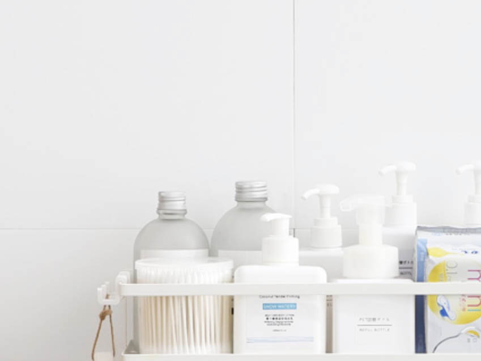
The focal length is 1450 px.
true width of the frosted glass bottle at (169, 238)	0.07m
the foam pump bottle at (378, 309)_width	0.07m
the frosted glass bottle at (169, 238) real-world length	0.15m
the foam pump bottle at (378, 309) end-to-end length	0.14m
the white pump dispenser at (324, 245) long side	0.15m
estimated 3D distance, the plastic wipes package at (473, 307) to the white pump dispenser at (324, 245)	0.16m
